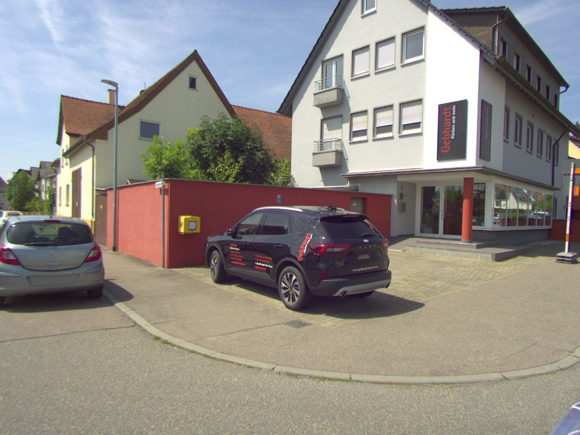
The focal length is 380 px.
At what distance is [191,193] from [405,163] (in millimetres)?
9107

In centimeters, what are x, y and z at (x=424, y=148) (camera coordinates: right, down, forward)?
(523, -260, 1520)

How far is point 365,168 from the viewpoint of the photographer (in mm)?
17065

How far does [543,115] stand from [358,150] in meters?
10.6

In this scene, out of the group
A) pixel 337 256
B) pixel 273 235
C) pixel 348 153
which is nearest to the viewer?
pixel 337 256

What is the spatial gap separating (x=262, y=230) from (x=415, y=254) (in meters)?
7.70

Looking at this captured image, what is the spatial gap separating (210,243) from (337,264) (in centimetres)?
367

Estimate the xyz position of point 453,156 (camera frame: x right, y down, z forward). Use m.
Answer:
(5.94, -2.12, 14.18)

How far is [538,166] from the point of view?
64.8 feet

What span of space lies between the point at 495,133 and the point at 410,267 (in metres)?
7.52

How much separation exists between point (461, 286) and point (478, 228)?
308 inches

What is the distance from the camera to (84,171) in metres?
20.8

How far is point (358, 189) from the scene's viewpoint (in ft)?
56.6

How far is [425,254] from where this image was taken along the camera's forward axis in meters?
13.2

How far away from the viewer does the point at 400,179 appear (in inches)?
633

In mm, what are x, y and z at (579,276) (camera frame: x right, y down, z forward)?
(7279, 1429, 9944)

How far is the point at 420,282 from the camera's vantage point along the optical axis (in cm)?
869

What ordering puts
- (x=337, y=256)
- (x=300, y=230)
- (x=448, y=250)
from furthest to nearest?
(x=448, y=250) > (x=300, y=230) > (x=337, y=256)

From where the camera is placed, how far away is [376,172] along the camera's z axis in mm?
16131

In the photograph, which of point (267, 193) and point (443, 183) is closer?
point (267, 193)

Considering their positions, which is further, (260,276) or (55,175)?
(55,175)

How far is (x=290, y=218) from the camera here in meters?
6.65
